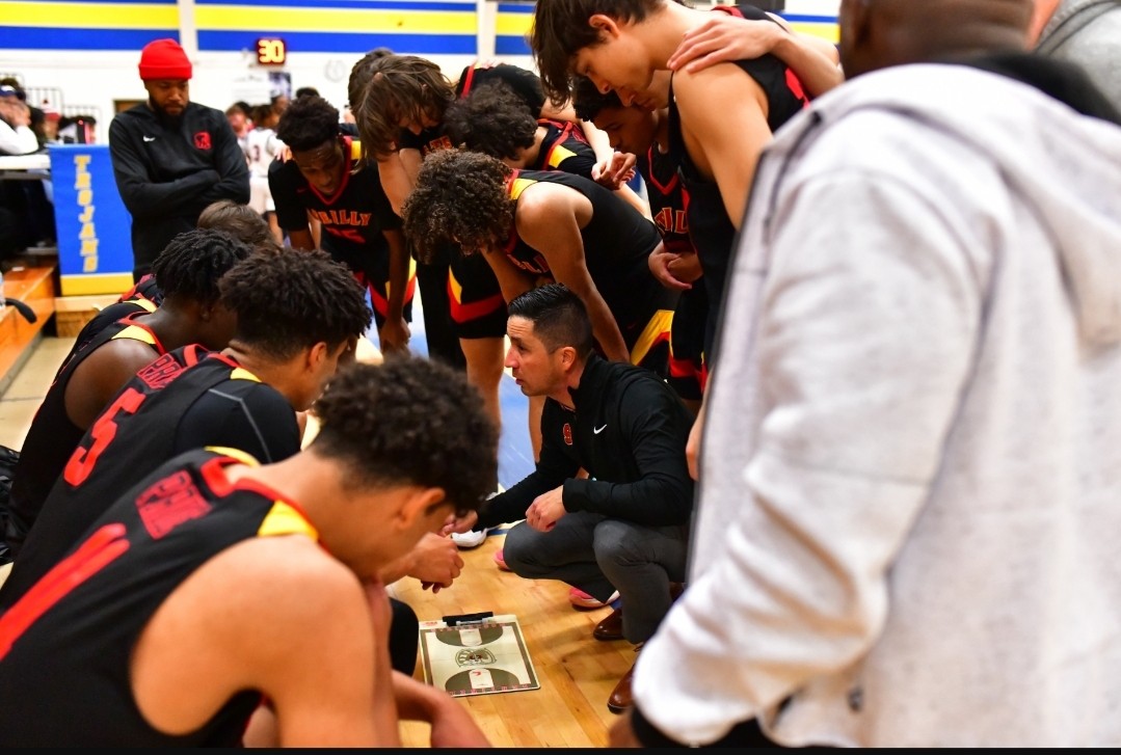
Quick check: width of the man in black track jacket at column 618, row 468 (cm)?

about 54.2 cm

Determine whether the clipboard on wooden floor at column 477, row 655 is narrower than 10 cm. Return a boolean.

false

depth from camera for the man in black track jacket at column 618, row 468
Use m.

about 3.616 m

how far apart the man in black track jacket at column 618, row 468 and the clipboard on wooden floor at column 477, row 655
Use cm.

about 54.8 cm

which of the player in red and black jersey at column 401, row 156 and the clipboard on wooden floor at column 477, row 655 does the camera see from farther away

the player in red and black jersey

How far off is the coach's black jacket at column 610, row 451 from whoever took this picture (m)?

about 3.618 m

